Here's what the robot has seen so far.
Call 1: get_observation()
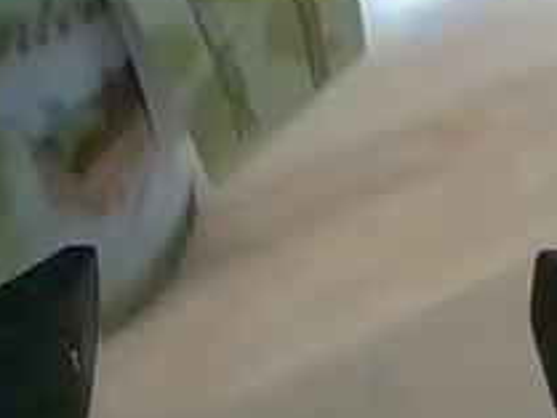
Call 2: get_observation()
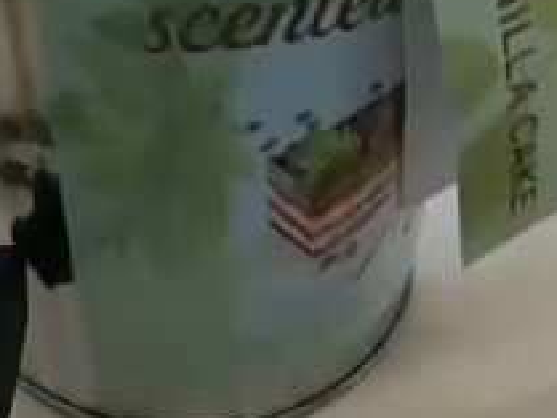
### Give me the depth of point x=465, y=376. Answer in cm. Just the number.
14.7

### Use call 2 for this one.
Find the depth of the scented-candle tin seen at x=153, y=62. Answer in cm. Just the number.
9.1

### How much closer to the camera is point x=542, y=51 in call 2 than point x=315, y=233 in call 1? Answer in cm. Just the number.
8.0

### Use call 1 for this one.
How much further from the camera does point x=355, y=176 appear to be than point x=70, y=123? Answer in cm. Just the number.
7.5

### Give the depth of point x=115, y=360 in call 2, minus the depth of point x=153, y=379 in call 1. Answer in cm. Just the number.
-3.5

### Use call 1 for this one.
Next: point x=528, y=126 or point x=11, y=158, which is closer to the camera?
point x=11, y=158

